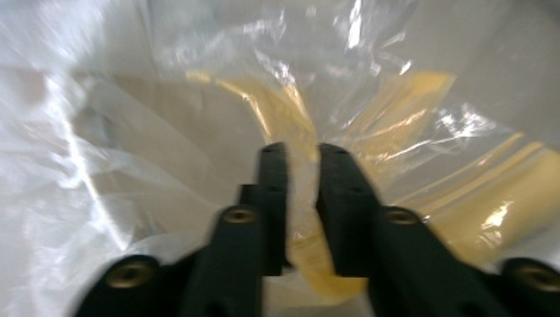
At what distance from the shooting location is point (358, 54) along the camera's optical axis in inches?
6.83

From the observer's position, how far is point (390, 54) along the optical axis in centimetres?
17.2

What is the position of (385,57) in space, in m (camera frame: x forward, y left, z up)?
(0.172, -0.059, 0.057)

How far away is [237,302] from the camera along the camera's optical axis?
0.168 feet

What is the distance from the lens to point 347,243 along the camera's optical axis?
0.077 m

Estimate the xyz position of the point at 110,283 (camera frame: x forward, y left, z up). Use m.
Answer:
(0.056, 0.031, -0.023)

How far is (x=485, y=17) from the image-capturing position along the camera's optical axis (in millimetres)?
155

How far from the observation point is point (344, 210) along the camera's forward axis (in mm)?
77

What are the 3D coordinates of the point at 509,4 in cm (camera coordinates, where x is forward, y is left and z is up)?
(15.1, -11.3, 7.6)

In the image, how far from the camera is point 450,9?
16.1 cm

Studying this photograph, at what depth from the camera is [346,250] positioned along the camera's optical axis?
0.254ft

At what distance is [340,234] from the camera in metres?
0.077
